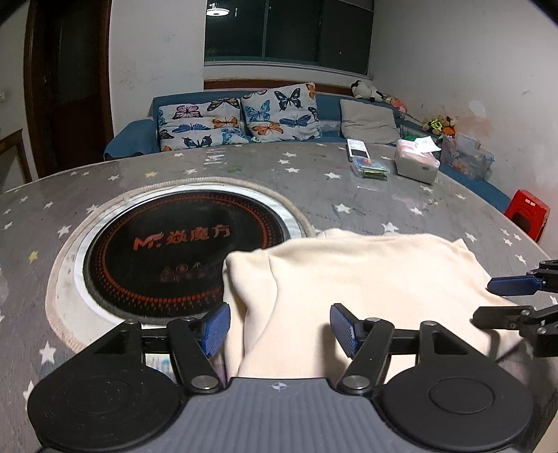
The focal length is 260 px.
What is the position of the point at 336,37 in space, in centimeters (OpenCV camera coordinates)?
(64.3, -241.3, 224.3)

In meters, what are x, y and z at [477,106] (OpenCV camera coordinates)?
(1.648, -1.163, 1.469)

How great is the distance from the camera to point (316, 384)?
0.200 feet

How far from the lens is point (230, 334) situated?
0.164m

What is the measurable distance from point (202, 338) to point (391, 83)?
316.9 centimetres

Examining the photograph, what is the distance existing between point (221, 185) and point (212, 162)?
10.3 cm

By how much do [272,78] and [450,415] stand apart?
8.774 ft

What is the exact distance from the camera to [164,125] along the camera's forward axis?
4.942 ft

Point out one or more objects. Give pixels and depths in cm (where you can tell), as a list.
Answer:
- black hob [181,251]: 25.2 cm
- worktop [314,181]: 40.3 cm
- blue sofa [140,136]: 117.3 cm
- tissue box [417,162]: 44.2 cm
- clear case [370,168]
- cream garment [352,278]: 20.3 cm

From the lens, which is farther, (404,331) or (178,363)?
(404,331)

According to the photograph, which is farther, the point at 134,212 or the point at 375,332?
the point at 134,212

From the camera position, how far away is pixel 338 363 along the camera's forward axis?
0.135m

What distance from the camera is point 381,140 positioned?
1.978 meters

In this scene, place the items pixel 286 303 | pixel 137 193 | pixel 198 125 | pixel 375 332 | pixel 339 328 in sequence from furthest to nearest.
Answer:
pixel 198 125
pixel 137 193
pixel 286 303
pixel 339 328
pixel 375 332

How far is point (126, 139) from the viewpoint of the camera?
1.106m

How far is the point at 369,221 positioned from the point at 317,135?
1.812 metres

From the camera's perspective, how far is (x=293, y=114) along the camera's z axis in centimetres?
179.4

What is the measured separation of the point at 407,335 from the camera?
0.304 ft
